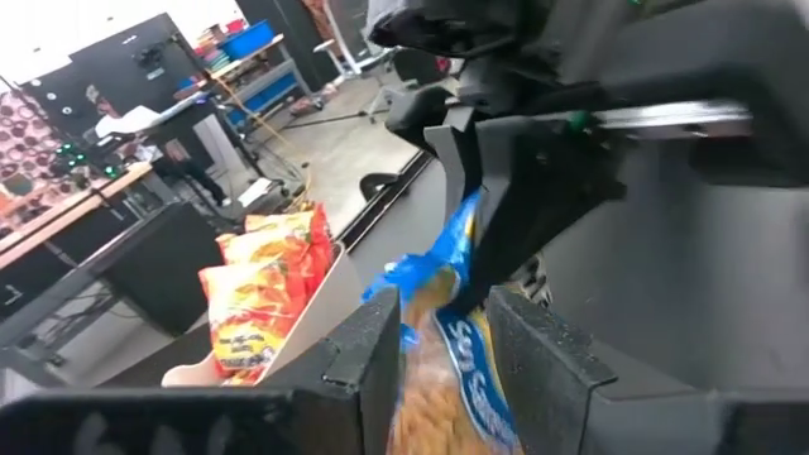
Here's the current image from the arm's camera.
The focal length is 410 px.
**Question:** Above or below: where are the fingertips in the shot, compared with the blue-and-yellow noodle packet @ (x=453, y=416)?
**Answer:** The fingertips appear above the blue-and-yellow noodle packet @ (x=453, y=416) in the shot.

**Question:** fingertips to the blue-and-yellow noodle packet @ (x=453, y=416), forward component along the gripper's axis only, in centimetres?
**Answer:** Still 0.8 centimetres.

